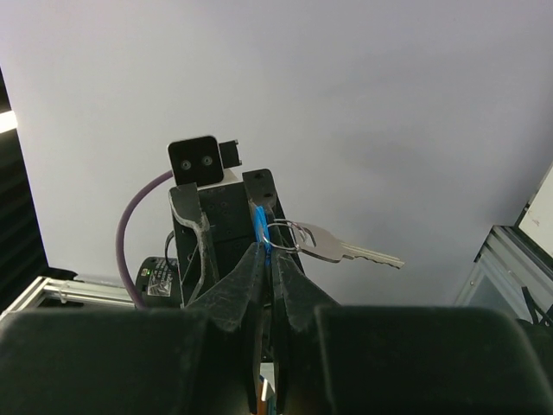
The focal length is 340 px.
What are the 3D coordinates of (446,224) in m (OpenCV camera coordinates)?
(0.332, 0.035, 0.654)

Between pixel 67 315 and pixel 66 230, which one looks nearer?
pixel 67 315

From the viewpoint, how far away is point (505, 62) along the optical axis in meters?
0.510

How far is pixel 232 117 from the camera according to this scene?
1.876ft

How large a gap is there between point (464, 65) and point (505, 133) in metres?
0.141

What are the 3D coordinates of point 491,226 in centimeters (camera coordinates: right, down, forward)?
(41.8, 3.8, 65.1)

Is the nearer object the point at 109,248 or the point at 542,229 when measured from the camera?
the point at 542,229

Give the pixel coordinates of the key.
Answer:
(333, 245)

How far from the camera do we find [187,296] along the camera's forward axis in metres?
0.216

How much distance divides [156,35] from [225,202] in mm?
396

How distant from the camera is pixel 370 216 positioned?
65.2 centimetres

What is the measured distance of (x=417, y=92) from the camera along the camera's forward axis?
53.8cm

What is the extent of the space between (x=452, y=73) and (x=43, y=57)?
25.57 inches

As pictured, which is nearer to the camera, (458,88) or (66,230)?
(458,88)

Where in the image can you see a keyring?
[289, 236]

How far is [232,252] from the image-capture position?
0.780 ft

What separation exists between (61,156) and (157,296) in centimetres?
47.0

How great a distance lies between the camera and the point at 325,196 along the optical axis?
0.636m

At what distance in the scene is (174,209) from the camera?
0.765 feet
